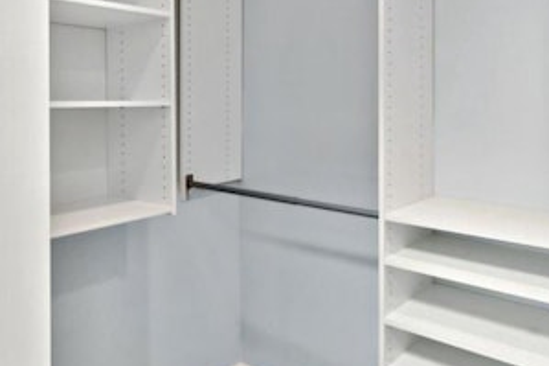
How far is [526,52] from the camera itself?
1658 mm

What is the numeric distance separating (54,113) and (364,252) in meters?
1.34

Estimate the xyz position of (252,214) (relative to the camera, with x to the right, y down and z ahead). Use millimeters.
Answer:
(-110, 137, 2548)

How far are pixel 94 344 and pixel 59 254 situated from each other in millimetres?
401

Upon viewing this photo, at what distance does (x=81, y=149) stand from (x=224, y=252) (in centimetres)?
92

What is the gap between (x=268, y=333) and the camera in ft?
8.44

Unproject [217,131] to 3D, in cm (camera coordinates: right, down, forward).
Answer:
(-27, -25, 236)

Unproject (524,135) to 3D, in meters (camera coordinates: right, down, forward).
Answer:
(0.83, -0.17, 1.70)

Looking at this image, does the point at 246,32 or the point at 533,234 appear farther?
the point at 246,32

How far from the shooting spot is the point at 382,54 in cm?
157

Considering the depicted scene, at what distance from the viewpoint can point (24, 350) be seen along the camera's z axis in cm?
108

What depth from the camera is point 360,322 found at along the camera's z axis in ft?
7.39

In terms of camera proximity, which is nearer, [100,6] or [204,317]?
[100,6]

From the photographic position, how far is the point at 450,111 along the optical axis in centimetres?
184

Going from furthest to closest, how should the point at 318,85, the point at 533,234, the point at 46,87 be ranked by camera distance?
the point at 318,85 > the point at 533,234 > the point at 46,87

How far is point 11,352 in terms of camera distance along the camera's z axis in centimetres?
106

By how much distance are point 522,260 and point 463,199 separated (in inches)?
11.4

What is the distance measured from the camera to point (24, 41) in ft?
3.23

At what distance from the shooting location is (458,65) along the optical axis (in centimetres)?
180

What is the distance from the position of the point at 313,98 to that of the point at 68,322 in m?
1.30

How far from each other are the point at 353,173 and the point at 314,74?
0.46 metres

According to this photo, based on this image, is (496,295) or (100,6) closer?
(100,6)

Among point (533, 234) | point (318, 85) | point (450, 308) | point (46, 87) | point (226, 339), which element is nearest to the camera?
point (46, 87)
